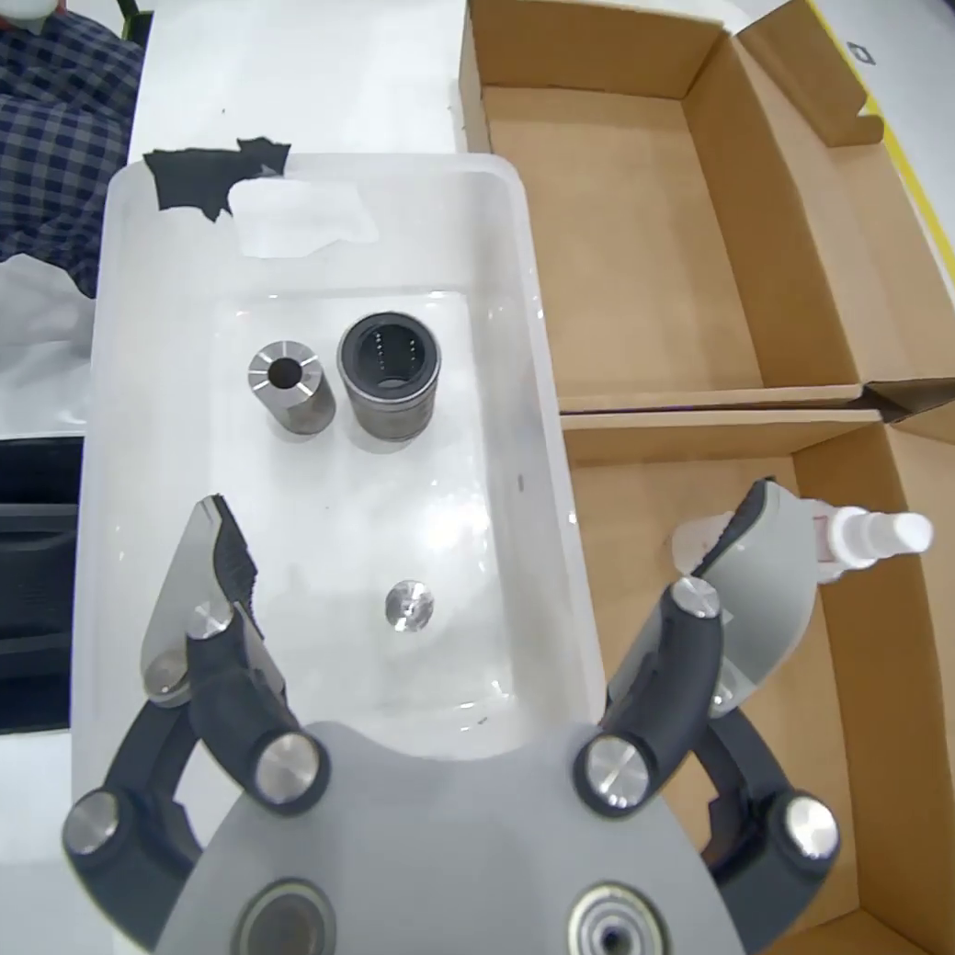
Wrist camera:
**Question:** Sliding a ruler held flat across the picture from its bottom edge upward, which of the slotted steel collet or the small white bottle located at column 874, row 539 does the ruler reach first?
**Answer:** the small white bottle

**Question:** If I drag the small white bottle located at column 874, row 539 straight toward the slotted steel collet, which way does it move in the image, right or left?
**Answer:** left

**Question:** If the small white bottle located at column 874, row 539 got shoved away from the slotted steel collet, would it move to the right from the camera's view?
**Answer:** yes

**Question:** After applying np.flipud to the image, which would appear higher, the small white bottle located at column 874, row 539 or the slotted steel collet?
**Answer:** the small white bottle

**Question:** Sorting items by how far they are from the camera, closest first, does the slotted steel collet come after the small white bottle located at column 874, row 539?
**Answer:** yes

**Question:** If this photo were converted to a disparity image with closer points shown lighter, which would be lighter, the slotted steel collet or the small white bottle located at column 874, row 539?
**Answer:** the small white bottle

